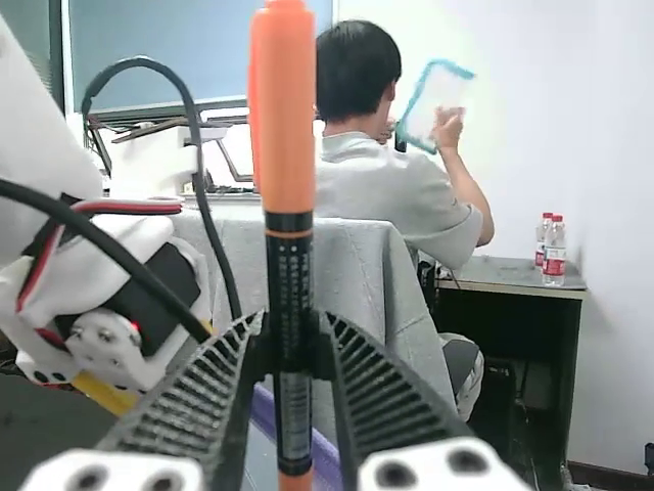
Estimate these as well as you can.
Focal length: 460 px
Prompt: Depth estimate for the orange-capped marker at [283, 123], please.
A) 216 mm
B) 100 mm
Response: B

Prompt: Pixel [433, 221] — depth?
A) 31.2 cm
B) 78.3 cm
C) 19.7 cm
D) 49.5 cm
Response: B

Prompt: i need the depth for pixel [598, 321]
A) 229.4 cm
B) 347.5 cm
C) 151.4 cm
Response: C

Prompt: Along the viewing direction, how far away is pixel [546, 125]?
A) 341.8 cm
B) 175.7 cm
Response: B

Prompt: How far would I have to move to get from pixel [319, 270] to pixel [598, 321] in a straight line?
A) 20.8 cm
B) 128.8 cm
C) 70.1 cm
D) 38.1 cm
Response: B

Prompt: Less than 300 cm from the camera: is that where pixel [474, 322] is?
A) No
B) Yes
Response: B

